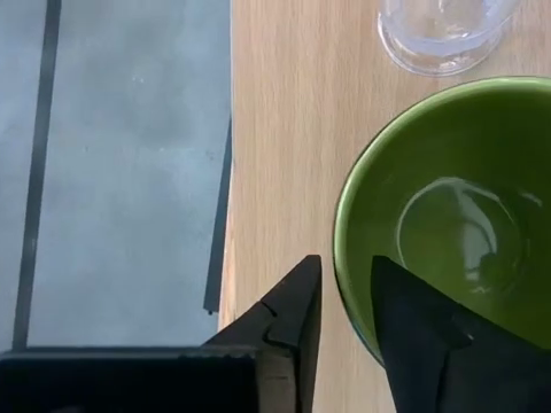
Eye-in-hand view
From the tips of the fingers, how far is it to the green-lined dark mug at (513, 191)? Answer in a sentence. The distance from the fingertips to the green-lined dark mug at (513, 191) is 7.9 centimeters.
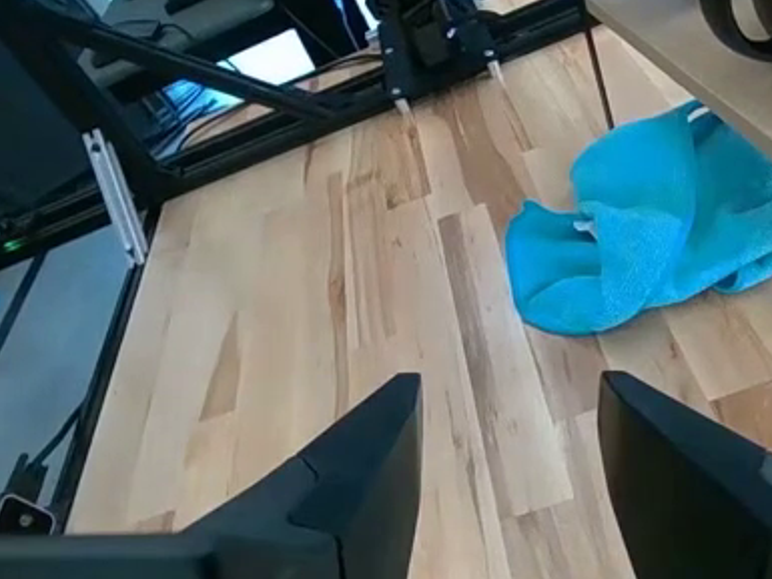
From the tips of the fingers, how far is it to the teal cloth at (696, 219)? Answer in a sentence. The distance from the fingertips to the teal cloth at (696, 219) is 36.4 centimeters.
